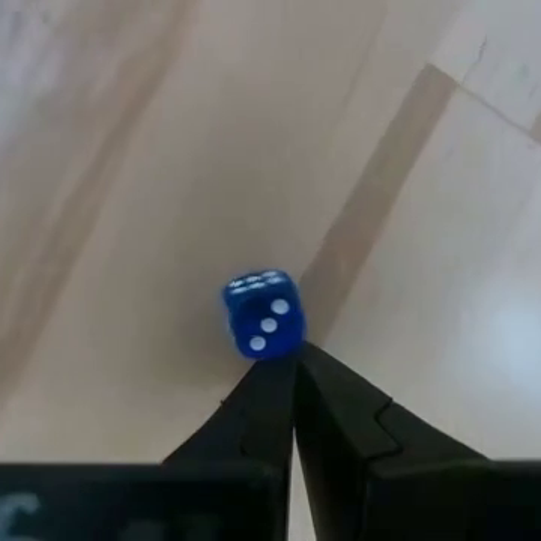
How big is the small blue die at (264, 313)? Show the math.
True size ≈ 1.7 cm
Edge pixels: (256, 272), (274, 356)
Apparent size = √((274 - 256)² + (356 - 272)²) = 86 px
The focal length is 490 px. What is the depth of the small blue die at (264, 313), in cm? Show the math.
Distance from the camera = focal length × true size / apparent size = 490 × 1.7 / 86 = 9.7 cm
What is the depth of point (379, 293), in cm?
10.5
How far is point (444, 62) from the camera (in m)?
0.095
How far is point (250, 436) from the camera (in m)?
0.064
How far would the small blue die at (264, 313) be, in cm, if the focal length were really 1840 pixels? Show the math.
Distance from the camera = focal length × true size / apparent size = 1840 × 1.7 / 86 = 36.4 cm
